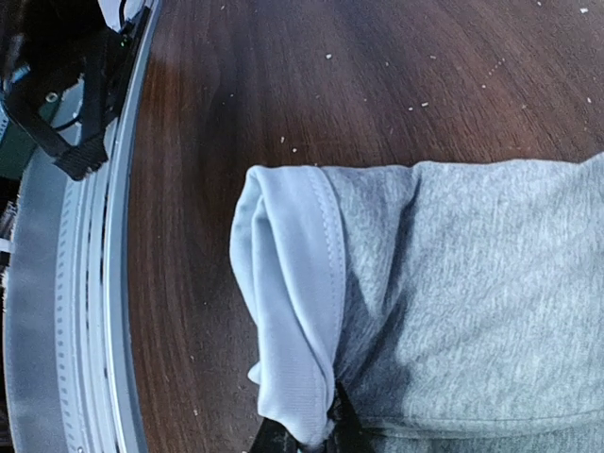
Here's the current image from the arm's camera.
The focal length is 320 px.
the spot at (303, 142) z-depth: 13.7 centimetres
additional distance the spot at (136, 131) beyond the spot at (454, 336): 14.3 centimetres
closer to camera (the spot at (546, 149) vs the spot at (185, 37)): the spot at (546, 149)
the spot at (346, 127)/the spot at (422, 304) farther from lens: the spot at (346, 127)
